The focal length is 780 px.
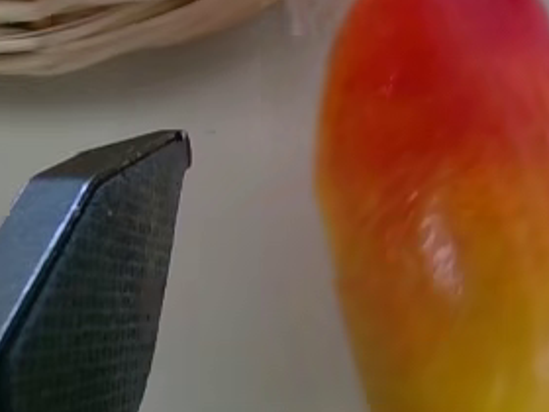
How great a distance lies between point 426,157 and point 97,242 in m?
0.08

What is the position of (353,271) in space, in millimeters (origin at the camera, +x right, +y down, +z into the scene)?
(15, 12, 150)

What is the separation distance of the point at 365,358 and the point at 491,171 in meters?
0.04

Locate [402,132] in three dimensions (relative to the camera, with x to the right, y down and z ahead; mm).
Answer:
(26, -15, 152)

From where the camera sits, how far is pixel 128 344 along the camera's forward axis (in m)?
0.09

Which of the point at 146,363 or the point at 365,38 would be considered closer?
the point at 146,363

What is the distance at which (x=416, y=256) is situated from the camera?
5.52 inches

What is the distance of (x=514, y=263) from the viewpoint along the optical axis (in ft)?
0.45

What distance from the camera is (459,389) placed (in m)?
0.13

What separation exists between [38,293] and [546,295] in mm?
96

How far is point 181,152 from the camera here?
104 mm

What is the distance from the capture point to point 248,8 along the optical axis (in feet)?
0.64

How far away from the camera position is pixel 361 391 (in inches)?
6.35

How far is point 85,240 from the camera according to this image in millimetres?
74

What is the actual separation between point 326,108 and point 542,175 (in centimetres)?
5.2

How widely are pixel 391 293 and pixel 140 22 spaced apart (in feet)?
0.29

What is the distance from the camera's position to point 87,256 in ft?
0.24

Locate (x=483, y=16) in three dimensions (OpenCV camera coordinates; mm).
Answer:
(47, -42, 166)

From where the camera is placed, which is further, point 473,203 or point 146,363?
point 473,203
